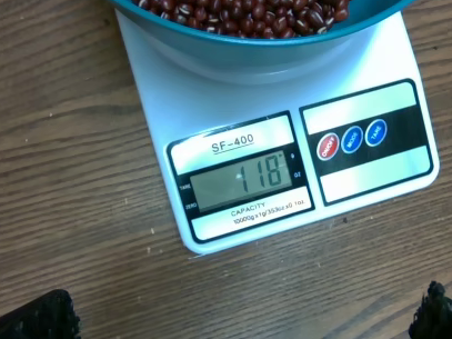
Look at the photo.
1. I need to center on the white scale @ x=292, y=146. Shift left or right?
Right.
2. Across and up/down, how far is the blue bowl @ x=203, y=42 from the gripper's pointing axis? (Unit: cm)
Left by 1.5 centimetres and up by 6.2 centimetres.
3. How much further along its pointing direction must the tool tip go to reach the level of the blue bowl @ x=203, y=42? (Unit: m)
Roughly 0.052 metres.
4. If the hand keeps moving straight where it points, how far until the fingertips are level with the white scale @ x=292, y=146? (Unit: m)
Roughly 0.115 metres.
